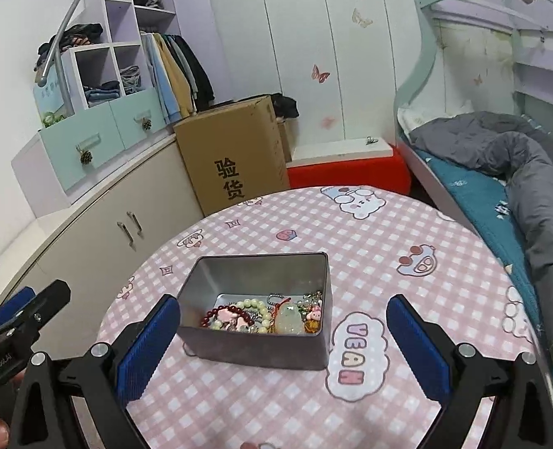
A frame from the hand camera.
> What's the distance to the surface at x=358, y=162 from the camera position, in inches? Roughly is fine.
Estimated at 57 in.
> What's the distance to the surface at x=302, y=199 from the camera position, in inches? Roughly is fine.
Estimated at 19 in.
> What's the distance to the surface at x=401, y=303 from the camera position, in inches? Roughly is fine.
Estimated at 4 in.
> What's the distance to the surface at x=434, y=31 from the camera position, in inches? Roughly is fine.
Estimated at 44 in.
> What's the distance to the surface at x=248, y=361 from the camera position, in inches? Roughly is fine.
Estimated at 9 in.
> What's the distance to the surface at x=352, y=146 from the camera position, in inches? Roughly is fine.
Estimated at 62 in.
